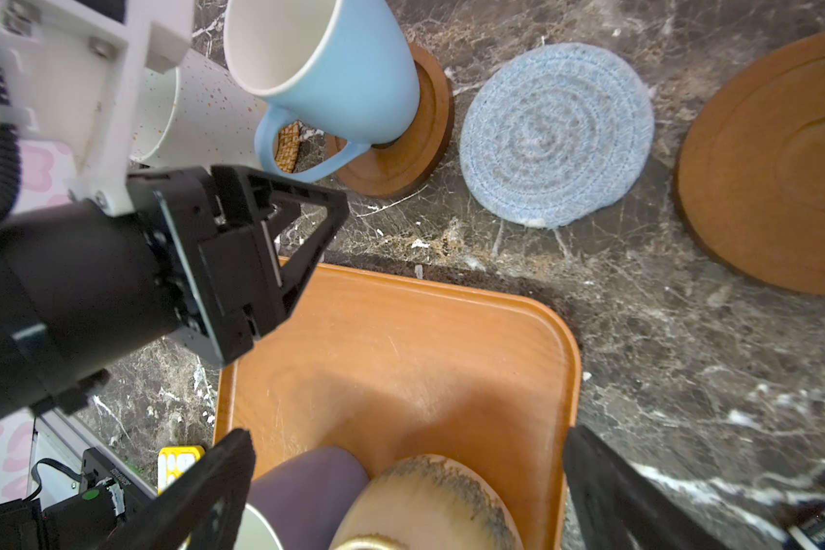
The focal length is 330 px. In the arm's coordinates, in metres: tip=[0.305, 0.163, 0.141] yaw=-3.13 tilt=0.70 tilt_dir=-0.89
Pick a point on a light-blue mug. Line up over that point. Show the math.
Light-blue mug: at (331, 53)
Spot straight below the gripper: (500, 358)
Gap right in the image: about -0.053 m
Gap up in the image: about 0.142 m
Image right, in the arm's axes = (cos(yaw), sin(yaw)) = (cos(-3.13), sin(-3.13)) = (-1.000, -0.012)
Image up, in the arm's axes = (-sin(yaw), cos(yaw)) = (0.012, -1.000)
Move = gap right * image right + gap up * image up = -0.053 * (-1.000, -0.012) + 0.142 * (0.012, -1.000) = (0.055, -0.141) m
Goal = tip + move = (0.305, 0.163) + (0.055, -0.141) = (0.360, 0.022) m
Length of the move = sqrt(0.055^2 + (-0.141)^2) = 0.151 m
Lined up already (within 0.02 m)? 0.151 >= 0.02, so no
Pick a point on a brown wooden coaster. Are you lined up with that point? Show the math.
Brown wooden coaster: at (421, 139)
Spot straight below the gripper: (500, 358)
Gap right in the image: about -0.053 m
Gap up in the image: about 0.141 m
Image right, in the arm's axes = (cos(yaw), sin(yaw)) = (cos(-3.13), sin(-3.13)) = (-1.000, -0.012)
Image up, in the arm's axes = (-sin(yaw), cos(yaw)) = (0.012, -1.000)
Move = gap right * image right + gap up * image up = -0.053 * (-1.000, -0.012) + 0.141 * (0.012, -1.000) = (0.055, -0.140) m
Goal = tip + move = (0.305, 0.163) + (0.055, -0.140) = (0.360, 0.023) m
Length of the move = sqrt(0.055^2 + (-0.140)^2) = 0.150 m
Lined up (within 0.02 m)? 0.150 >= 0.02, so no
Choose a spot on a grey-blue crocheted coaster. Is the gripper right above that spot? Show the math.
Grey-blue crocheted coaster: at (555, 135)
Spot straight below the gripper: (500, 358)
Gap right in the image: about 0.034 m
Gap up in the image: about 0.129 m
Image right, in the arm's axes = (cos(yaw), sin(yaw)) = (cos(-3.13), sin(-3.13)) = (-1.000, -0.012)
Image up, in the arm's axes = (-sin(yaw), cos(yaw)) = (0.012, -1.000)
Move = gap right * image right + gap up * image up = 0.034 * (-1.000, -0.012) + 0.129 * (0.012, -1.000) = (-0.032, -0.129) m
Goal = tip + move = (0.305, 0.163) + (-0.032, -0.129) = (0.273, 0.034) m
Length of the move = sqrt((-0.032)^2 + (-0.129)^2) = 0.133 m
Lined up (within 0.02 m)? 0.133 >= 0.02, so no
